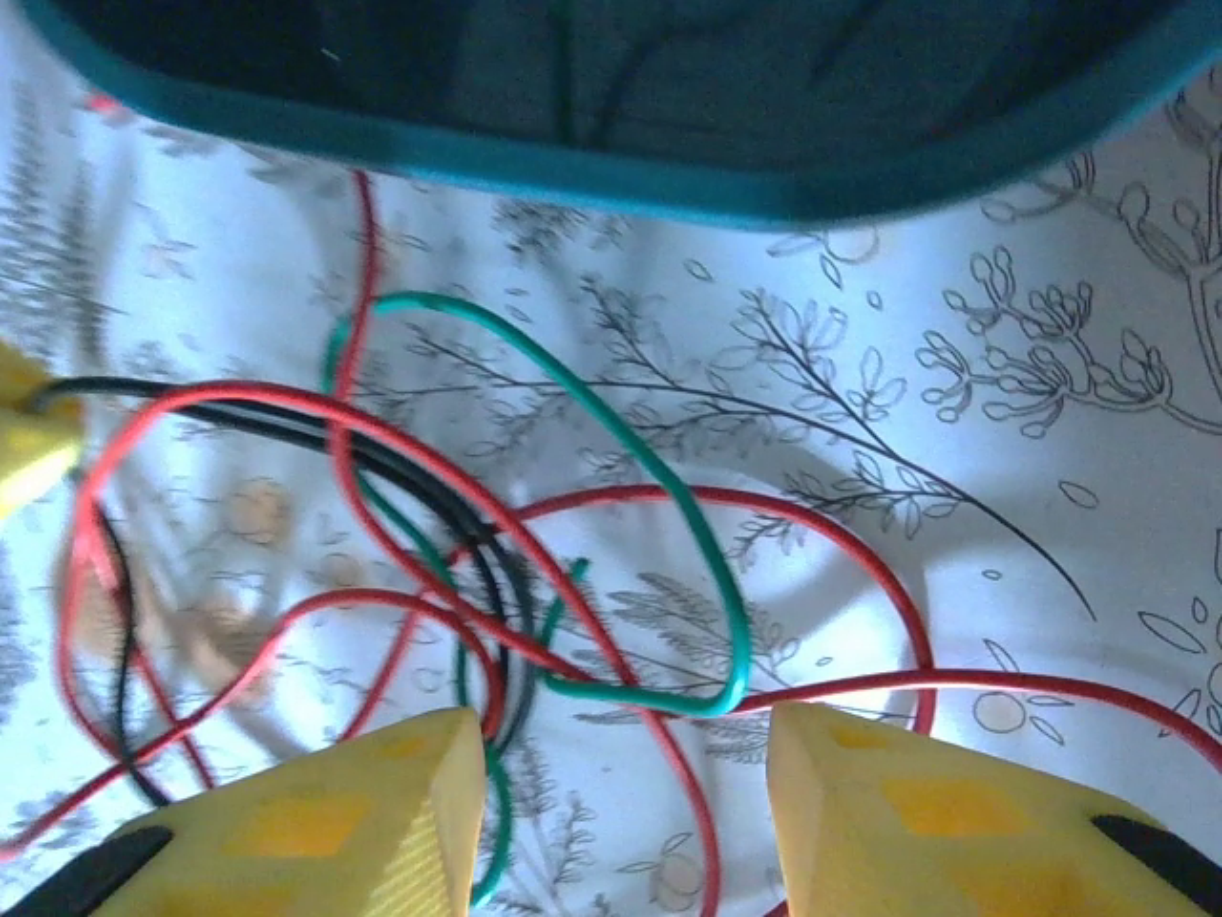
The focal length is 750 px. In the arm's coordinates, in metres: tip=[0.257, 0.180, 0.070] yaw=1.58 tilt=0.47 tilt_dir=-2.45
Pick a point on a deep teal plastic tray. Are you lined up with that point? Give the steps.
Deep teal plastic tray: pixel (745, 113)
Spot straight below the gripper: (709, 615)
Offset right in the picture ≈ 0.008 m
Offset up in the picture ≈ 0.093 m
Picture right, in the arm's axes = (cos(yaw), sin(yaw)) = (cos(1.58), sin(1.58)) = (-0.009, 1.000)
Picture up, in the arm's axes = (-sin(yaw), cos(yaw)) = (-1.000, -0.009)
Move = offset right × picture right + offset up × picture up = 0.008 × (-0.009, 1.000) + 0.093 × (-1.000, -0.009) = (-0.093, 0.007) m
Target = tip + move = (0.257, 0.180) + (-0.093, 0.007) = (0.164, 0.187) m
Distance to move = √((-0.093)² + 0.007²) = 0.093 m
Lined up (within 0.02 m)? 0.093 ≥ 0.02, so no
